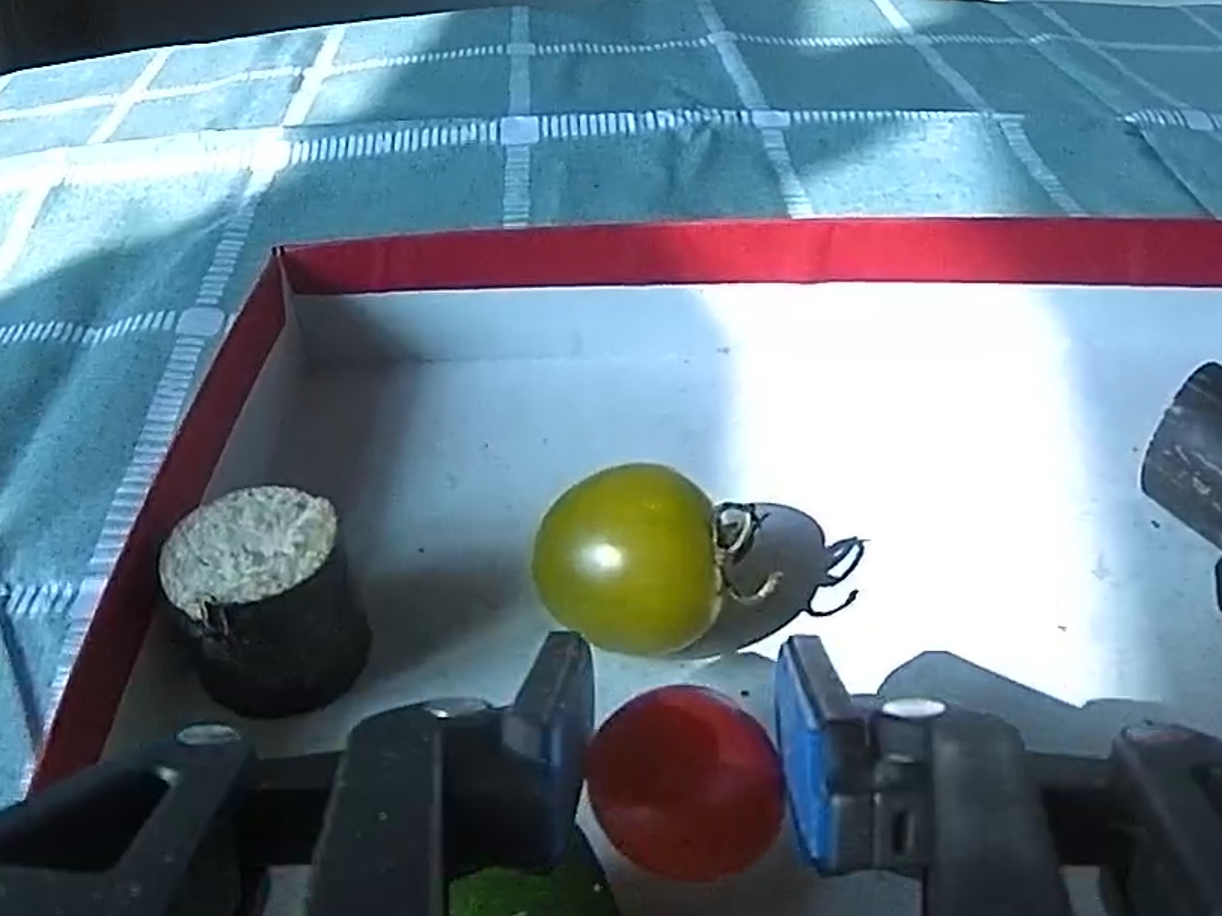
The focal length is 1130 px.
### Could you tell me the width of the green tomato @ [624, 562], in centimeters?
About 3.2 cm

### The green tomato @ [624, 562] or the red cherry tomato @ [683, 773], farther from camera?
The green tomato

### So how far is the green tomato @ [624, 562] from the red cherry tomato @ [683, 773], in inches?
About 2.3 in

